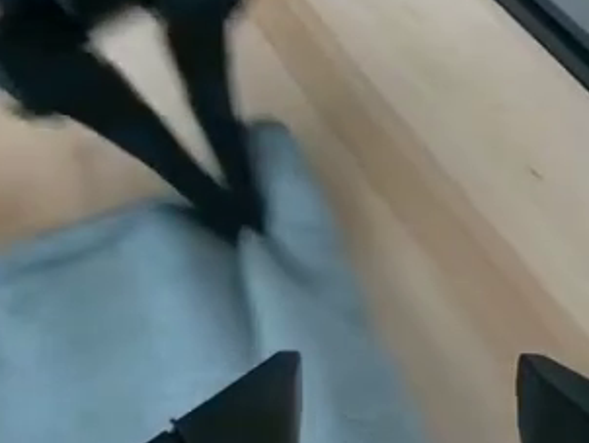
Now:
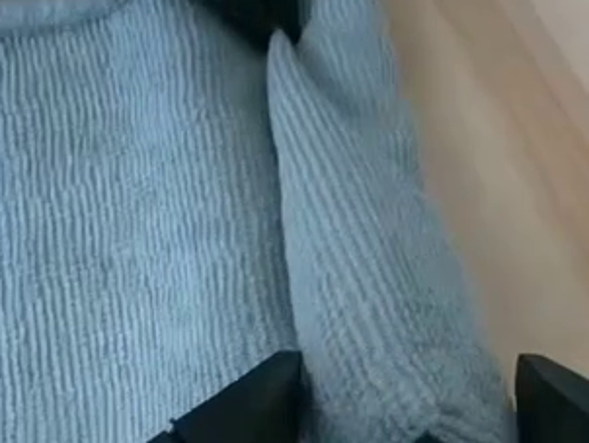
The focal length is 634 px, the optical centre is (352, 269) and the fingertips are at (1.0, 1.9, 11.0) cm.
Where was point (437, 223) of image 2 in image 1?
[381, 355]
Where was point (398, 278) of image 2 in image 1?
[343, 405]
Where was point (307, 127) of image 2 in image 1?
[276, 304]
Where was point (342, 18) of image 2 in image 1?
[294, 211]
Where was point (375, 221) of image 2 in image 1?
[331, 364]
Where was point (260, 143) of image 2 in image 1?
[244, 317]
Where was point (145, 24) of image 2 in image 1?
[147, 239]
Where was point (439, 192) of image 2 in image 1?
[389, 330]
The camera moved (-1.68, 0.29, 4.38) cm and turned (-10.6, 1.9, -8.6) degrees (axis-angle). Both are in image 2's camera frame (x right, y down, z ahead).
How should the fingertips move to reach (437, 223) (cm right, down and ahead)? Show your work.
In image 1: (381, 355)
Lens distortion: small
Corrected for the turn = (381, 355) rotated by (10.6, -1.9, 8.6) degrees = (356, 239)
Disparity in x = 356 - 437 = -81 px
Pixels from centre = 356 - 352 = 4 px
Depth = (focal length * move right - pixels from centre * move ahead) / disparity = (634 * (-1.68) - 4 * 4.38) / (-81) = (-1065.12 - 17.52) / (-81) = -1082.64 / (-81) = 13.4 cm
Right of the camera = (x - centre x) * depth / focal length = (437 - 352) * 13.4 / 634 = 1.8 cm
Down from the camera = (y - centre y) * depth / focal length = (223 - 269) * 13.4 / 634 = -1.0 cm
Offset = (right, down, depth) - fingertips = (1.8, -1.0, 13.4) - (1.0, 1.9, 11.0) = (0.8, -2.9, 2.4) cm
Between the fingers? no
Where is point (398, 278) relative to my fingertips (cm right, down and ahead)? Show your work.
In image 1: (343, 405)
Lens distortion: small
Corrected for the turn = (343, 405) rotated by (10.6, -1.9, 8.6) degrees = (311, 282)
Disparity in x = 311 - 398 = -87 px
Pixels from centre = 311 - 352 = -41 px
Depth = (focal length * move right - pixels from centre * move ahead) / disparity = (634 * (-1.68) - (-41) * 4.38) / (-87) = (-1065.12 - (-179.58)) / (-87) = -885.54 / (-87) = 10.2 cm
Right of the camera = (x - centre x) * depth / focal length = (398 - 352) * 10.2 / 634 = 0.7 cm
Down from the camera = (y - centre y) * depth / focal length = (278 - 269) * 10.2 / 634 = 0.1 cm
Offset = (right, down, depth) - fingertips = (0.7, 0.1, 10.2) - (1.0, 1.9, 11.0) = (-0.3, -1.8, -0.8) cm
Between the fingers? no
